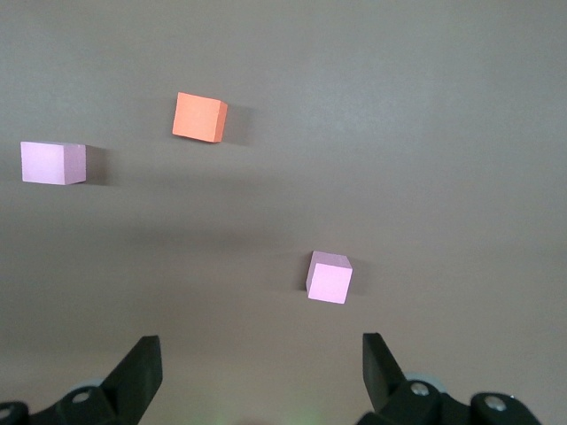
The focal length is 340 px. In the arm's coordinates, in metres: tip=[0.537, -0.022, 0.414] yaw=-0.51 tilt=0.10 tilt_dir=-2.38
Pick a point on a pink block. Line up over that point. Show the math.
Pink block: at (330, 278)
Where the gripper would land: (283, 198)
Error right in the image ≈ 0.073 m
Error up in the image ≈ -0.121 m
Image right, in the arm's axes = (cos(yaw), sin(yaw)) = (cos(-0.51), sin(-0.51)) = (0.873, -0.488)
Image up, in the arm's axes = (-sin(yaw), cos(yaw)) = (0.488, 0.873)
Move = error right × image right + error up × image up = 0.073 × (0.873, -0.488) + (-0.121) × (0.488, 0.873) = (0.005, -0.141) m
Goal = tip + move = (0.537, -0.022) + (0.005, -0.141) = (0.542, -0.163) m
Length of the move = √(0.005² + (-0.141)²) = 0.141 m
Lined up to begin with (within 0.02 m)? 0.141 ≥ 0.02, so no
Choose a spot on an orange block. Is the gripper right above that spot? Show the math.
Orange block: at (200, 117)
Where the gripper would land: (283, 198)
Error right in the image ≈ -0.116 m
Error up in the image ≈ 0.128 m
Image right, in the arm's axes = (cos(yaw), sin(yaw)) = (cos(-0.51), sin(-0.51)) = (0.873, -0.488)
Image up, in the arm's axes = (-sin(yaw), cos(yaw)) = (0.488, 0.873)
Move = error right × image right + error up × image up = -0.116 × (0.873, -0.488) + 0.128 × (0.488, 0.873) = (-0.039, 0.168) m
Goal = tip + move = (0.537, -0.022) + (-0.039, 0.168) = (0.498, 0.146) m
Length of the move = √((-0.039)² + 0.168²) = 0.172 m
Lined up (within 0.02 m)? 0.172 ≥ 0.02, so no
